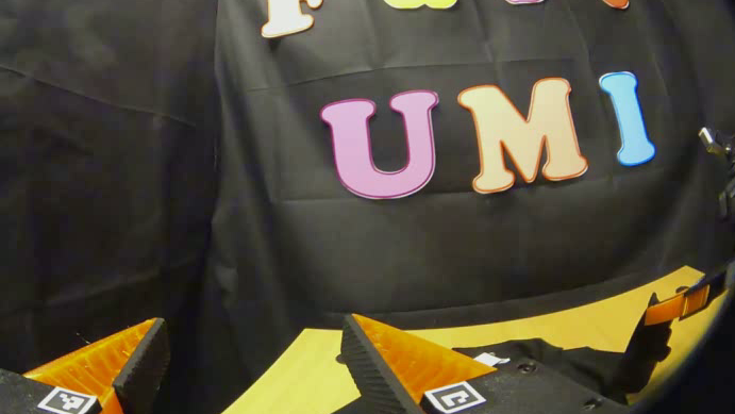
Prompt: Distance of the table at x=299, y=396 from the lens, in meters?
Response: About 0.456 m from the camera.

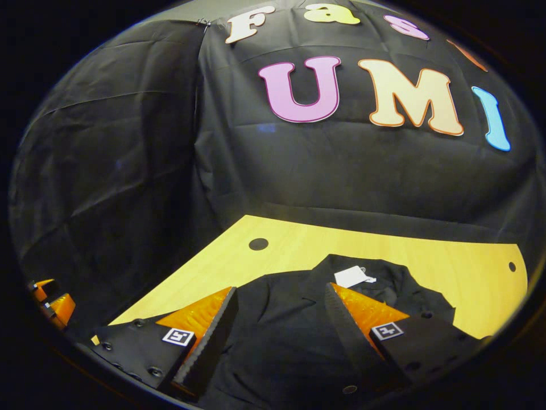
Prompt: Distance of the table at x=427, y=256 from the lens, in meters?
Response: About 0.332 m from the camera.

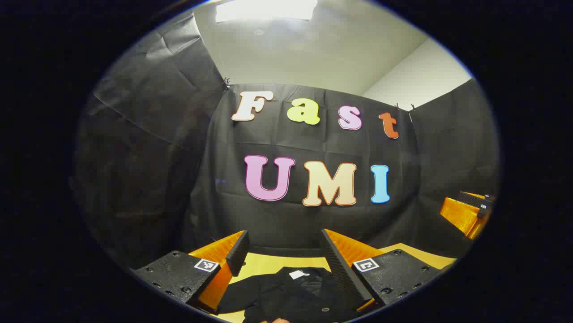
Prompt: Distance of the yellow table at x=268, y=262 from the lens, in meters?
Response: About 0.490 m from the camera.

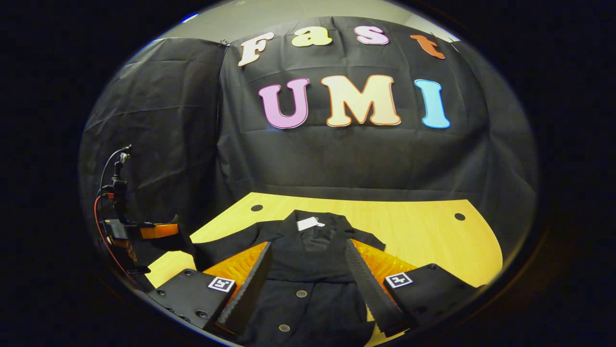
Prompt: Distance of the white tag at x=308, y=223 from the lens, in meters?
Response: About 0.512 m from the camera.

